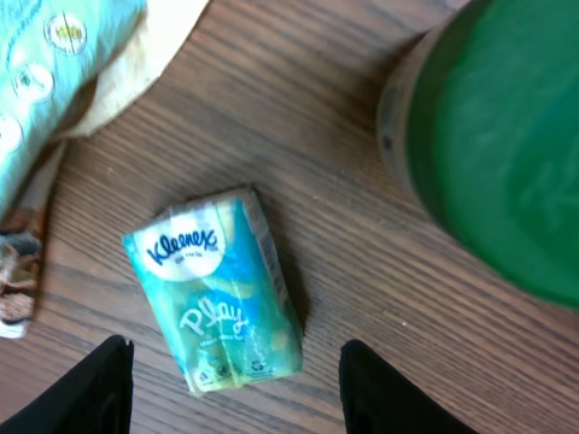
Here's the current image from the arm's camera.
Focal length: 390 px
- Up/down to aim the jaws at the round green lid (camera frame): Up
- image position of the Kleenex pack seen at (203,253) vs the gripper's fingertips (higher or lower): Higher
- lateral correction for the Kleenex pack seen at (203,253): Left: 0.016 m
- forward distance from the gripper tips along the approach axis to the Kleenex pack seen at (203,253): 0.055 m
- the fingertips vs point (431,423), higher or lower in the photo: Higher
